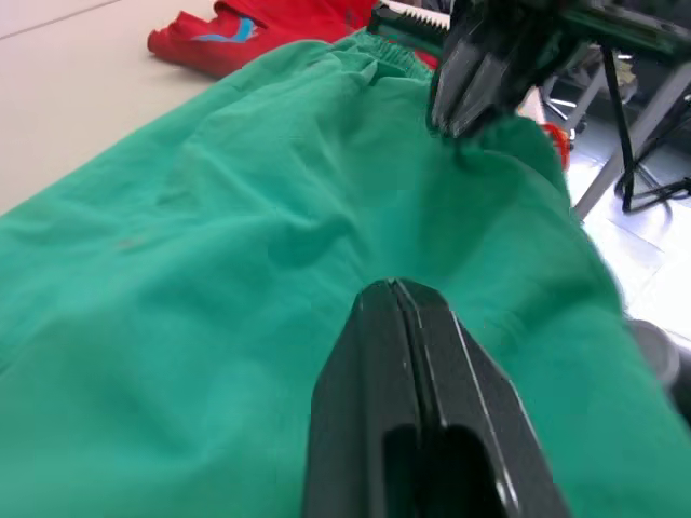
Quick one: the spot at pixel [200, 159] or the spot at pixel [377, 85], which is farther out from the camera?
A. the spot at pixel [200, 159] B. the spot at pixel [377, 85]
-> B.
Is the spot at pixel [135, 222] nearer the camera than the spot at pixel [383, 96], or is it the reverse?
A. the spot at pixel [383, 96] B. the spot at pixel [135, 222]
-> B.
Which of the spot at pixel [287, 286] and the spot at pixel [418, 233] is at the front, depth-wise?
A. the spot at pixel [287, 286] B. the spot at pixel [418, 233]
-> A.
